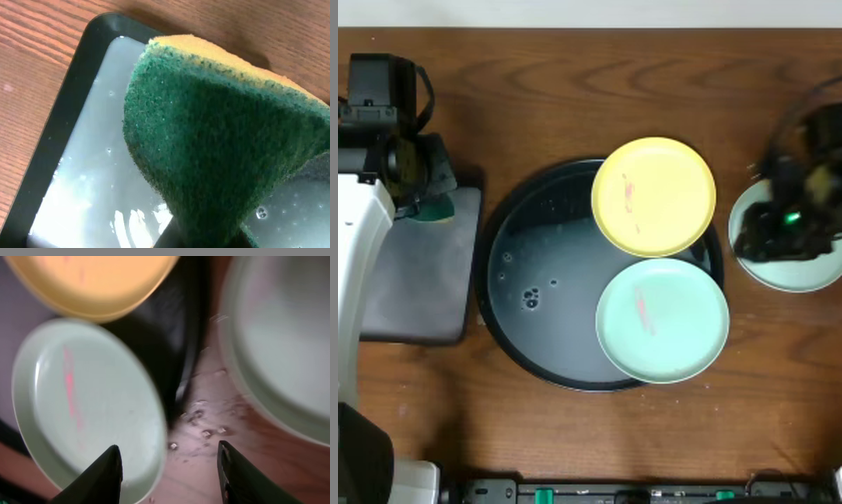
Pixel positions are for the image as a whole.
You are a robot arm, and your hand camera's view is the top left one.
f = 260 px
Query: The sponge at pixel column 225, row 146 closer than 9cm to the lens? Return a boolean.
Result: True
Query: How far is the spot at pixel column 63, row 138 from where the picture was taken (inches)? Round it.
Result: ~11in.
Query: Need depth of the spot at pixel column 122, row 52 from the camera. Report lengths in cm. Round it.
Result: ~28cm.
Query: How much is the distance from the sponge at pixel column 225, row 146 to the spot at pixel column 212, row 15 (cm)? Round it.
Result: ~25cm.
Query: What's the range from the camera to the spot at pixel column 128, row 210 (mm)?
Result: ~284mm.
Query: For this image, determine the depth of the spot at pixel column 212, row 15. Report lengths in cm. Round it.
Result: ~27cm.
